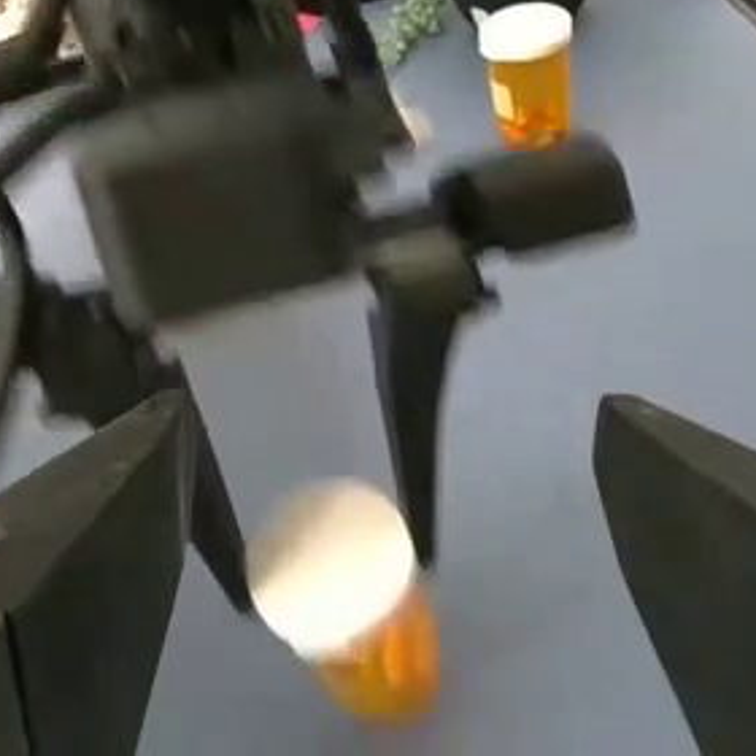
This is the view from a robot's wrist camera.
* **the white cap @ (330,554) width, estimated:** 4.5 centimetres
* **the white cap @ (330,554) z-depth:** 22.8 centimetres
